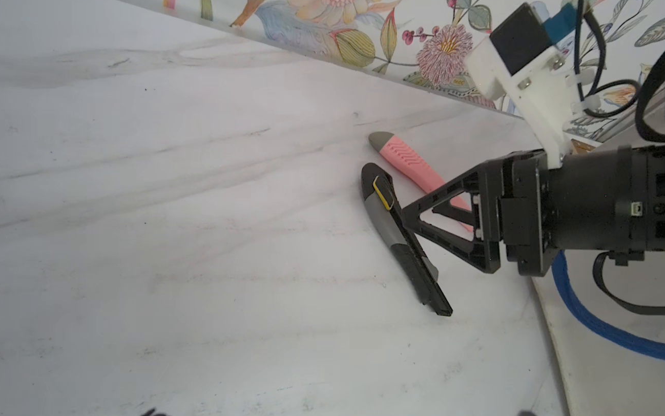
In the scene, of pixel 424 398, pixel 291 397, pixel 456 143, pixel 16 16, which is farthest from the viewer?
pixel 456 143

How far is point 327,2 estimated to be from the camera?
0.434 meters

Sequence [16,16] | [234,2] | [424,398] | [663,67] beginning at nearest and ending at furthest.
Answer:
[663,67] < [424,398] < [16,16] < [234,2]

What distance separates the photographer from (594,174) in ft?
0.609

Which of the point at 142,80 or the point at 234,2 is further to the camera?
the point at 234,2

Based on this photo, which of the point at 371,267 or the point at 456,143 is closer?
the point at 371,267

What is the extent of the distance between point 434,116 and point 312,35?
18.7 cm

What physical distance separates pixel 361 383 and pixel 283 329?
2.75 inches

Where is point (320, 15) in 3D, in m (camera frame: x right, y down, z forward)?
(-0.014, -0.219, 0.444)

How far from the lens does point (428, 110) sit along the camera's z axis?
0.480 meters

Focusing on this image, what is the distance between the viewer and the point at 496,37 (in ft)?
0.686

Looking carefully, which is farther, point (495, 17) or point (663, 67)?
point (495, 17)

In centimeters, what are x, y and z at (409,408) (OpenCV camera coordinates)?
(5.9, 14.4, 25.1)

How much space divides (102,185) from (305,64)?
257mm

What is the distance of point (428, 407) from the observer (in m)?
0.257

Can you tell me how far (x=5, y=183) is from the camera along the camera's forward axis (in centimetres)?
22.8

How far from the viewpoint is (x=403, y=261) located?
31.1 cm

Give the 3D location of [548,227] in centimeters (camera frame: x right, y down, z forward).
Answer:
(12.6, 1.1, 19.6)

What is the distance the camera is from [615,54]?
576 millimetres

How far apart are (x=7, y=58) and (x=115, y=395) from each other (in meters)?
0.249

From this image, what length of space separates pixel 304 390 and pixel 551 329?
11.00 inches

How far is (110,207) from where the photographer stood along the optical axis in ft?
0.805

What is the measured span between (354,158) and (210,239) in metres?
0.174
